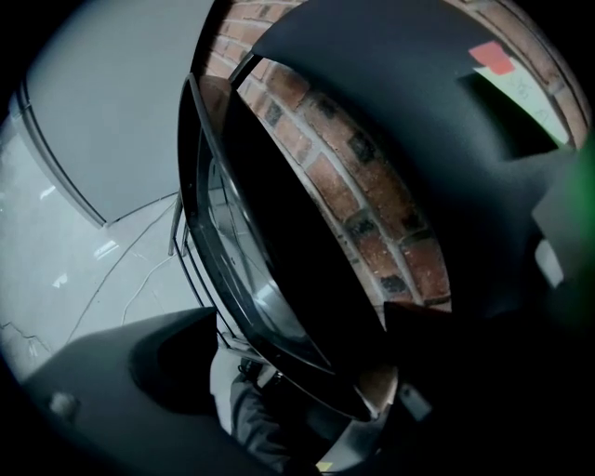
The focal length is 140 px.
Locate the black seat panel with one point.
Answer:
(298,271)

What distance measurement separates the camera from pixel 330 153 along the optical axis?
0.18 metres

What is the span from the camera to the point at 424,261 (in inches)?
6.17

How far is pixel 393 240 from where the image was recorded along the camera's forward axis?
17.6 centimetres

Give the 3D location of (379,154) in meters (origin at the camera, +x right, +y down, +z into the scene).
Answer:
(0.095, -0.100, 0.142)

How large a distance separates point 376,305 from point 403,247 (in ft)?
0.47

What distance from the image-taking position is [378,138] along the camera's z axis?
133 millimetres

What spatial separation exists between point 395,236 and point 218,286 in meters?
0.47

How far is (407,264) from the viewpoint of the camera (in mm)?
175

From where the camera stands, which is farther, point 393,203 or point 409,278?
point 409,278

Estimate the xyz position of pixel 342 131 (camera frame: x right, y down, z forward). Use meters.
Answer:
(0.055, -0.138, 0.154)

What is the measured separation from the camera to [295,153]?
0.21 m

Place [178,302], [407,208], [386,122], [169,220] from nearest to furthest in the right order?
1. [386,122]
2. [407,208]
3. [178,302]
4. [169,220]

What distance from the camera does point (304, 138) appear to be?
0.628 feet

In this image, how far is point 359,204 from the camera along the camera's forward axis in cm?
18.7

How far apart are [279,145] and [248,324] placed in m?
0.50

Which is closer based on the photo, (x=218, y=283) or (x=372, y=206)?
(x=372, y=206)

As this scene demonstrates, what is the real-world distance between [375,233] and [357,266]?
0.07 metres
